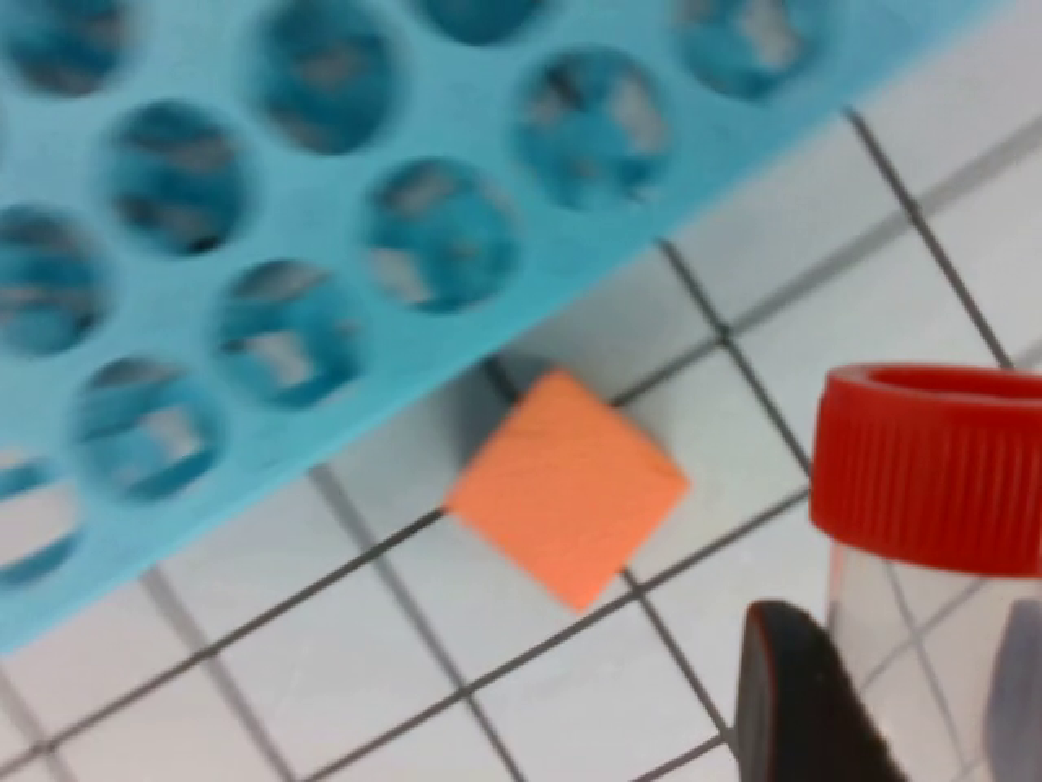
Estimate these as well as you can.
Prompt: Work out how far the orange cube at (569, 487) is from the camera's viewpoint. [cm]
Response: roughly 19.0 centimetres

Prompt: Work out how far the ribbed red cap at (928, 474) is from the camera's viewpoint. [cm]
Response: roughly 9.0 centimetres

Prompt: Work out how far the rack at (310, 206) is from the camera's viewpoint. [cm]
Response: roughly 17.2 centimetres

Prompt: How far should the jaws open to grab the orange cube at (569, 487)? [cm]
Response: roughly 3.6 centimetres

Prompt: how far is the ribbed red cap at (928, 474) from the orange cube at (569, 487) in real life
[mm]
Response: roughly 104 millimetres

